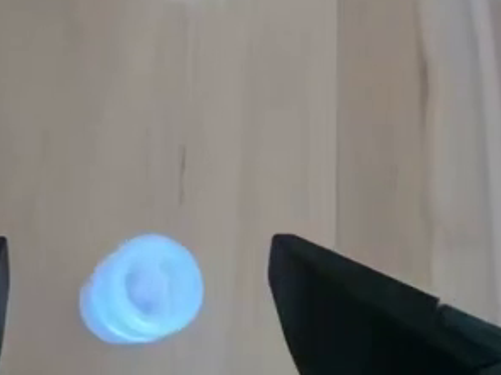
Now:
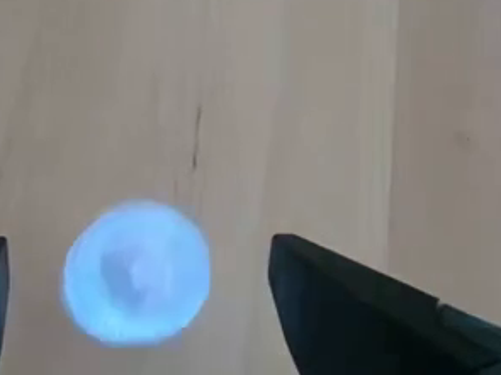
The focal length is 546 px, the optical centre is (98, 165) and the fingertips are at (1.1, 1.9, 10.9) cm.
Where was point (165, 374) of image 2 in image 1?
out of view
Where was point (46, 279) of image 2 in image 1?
[67, 298]
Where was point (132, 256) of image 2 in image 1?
[138, 278]
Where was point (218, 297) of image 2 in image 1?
[207, 307]
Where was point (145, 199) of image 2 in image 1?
[143, 230]
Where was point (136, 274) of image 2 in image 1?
[142, 291]
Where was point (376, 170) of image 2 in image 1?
[324, 199]
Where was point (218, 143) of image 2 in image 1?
[200, 182]
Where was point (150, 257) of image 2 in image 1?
[152, 277]
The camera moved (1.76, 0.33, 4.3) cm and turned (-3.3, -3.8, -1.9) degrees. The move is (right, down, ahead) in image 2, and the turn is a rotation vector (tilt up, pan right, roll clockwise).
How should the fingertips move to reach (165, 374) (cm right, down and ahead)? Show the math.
Same point in image 1: out of view, so can't triangulate
Estimated depth ≈ 17.2 cm
Right of the camera = (x - centre x) × depth / focal length = (165 - 98) × 17.2 / 546 = 2.1 cm
Down from the camera = (y - centre y) × depth / focal length = (374 - 165) × 17.2 / 546 = 6.6 cm
From the fingertips = (right, down, depth) - fingertips = (2.1, 6.6, 17.2) - (1.1, 1.9, 10.9) = (1.0, 4.7, 6.3) cm
If I closed now, would that point be between the fingertips? no
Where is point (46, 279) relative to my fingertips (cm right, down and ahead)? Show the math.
Same point in image 1: (67, 298)
Lens distortion: small
With the camera's turn undone = (67, 298) rotated by (3.3, 3.8, 1.9) degrees = (100, 264)
Disparity in x = 100 - 46 = 54 px
Pixels from centre = 100 - 98 = 2 px
Depth = (focal length × move right - pixels from centre × move ahead) / disparity = (546 × 1.76 - 2 × 4.3) / 54 = (960.96 - 8.6) / 54 = 952.36 / 54 = 17.6 cm
Right of the camera = (x - centre x) × depth / focal length = (46 - 98) × 17.6 / 546 = -1.7 cm
Down from the camera = (y - centre y) × depth / focal length = (279 - 165) × 17.6 / 546 = 3.7 cm
From the fingertips = (right, down, depth) - fingertips = (-1.7, 3.7, 17.6) - (1.1, 1.9, 10.9) = (-2.8, 1.8, 6.7) cm
If I closed now, would that point be between the fingertips? no
